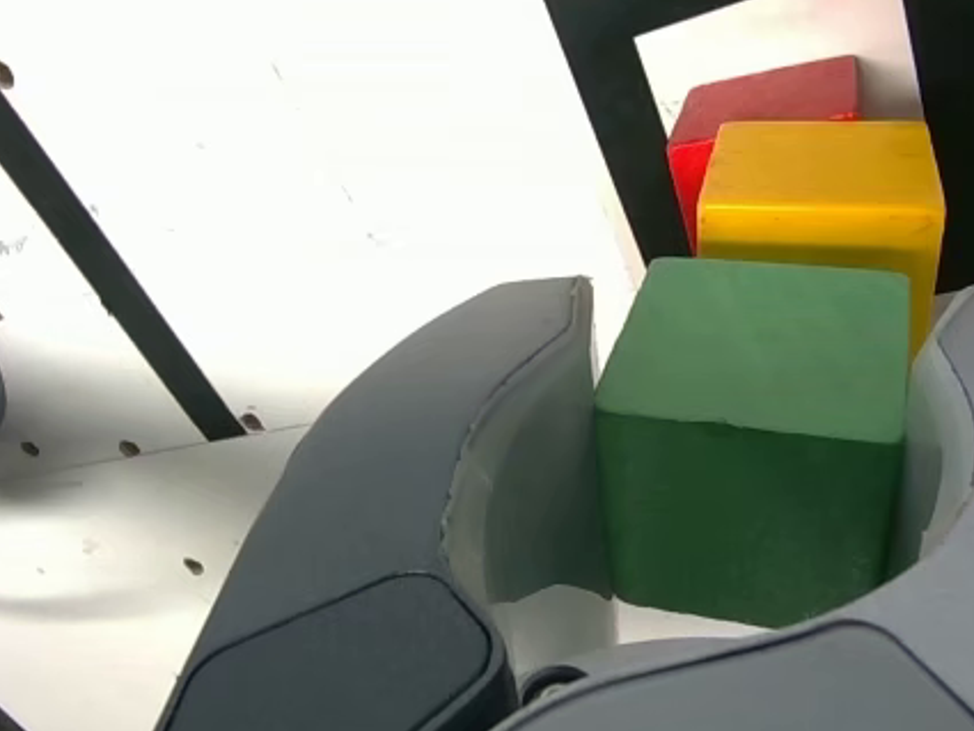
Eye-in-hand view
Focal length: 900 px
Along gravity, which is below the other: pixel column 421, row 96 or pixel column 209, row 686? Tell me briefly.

Pixel column 421, row 96 is lower.

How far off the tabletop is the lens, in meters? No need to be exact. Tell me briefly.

The camera is at 0.22 m.

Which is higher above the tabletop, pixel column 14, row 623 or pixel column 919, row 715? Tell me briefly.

It's pixel column 919, row 715.

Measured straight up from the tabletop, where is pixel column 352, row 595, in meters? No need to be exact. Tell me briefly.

Its height is 0.18 m.

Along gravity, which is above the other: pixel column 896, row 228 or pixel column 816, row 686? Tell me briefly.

It's pixel column 816, row 686.

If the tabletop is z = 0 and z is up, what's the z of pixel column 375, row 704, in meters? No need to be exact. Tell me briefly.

Its height is 0.19 m.

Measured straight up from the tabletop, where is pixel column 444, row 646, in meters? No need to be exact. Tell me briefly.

It's 0.18 m up.

